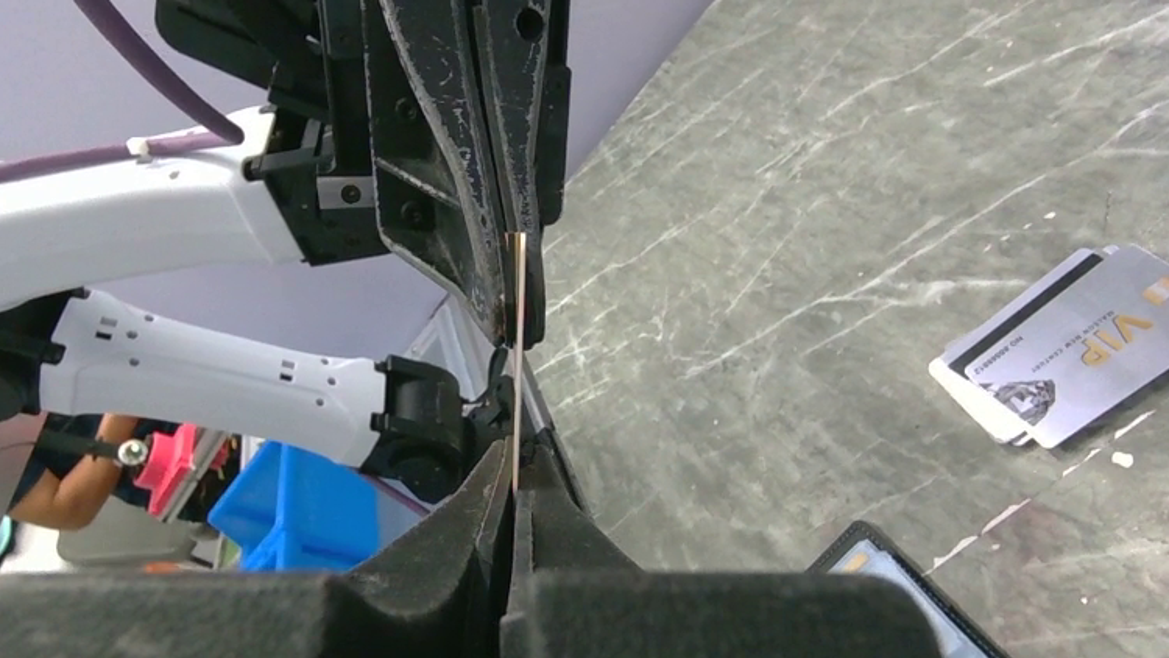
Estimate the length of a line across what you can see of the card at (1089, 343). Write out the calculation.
Physical size ≈ 5.5 cm
Edge pixels: (1055, 297), (1129, 397)
Size in pixels = sqrt((1129 - 1055)^2 + (397 - 297)^2) = 124 px
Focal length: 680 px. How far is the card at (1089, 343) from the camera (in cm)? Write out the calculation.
Depth = focal length * physical size / size in pixels = 680 * 5.5 / 124 = 30.2 cm
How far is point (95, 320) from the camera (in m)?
0.39
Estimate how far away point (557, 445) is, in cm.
55.3
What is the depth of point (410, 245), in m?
0.20
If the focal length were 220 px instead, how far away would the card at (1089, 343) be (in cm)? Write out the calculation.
Depth = focal length * physical size / size in pixels = 220 * 5.5 / 124 = 9.8 cm
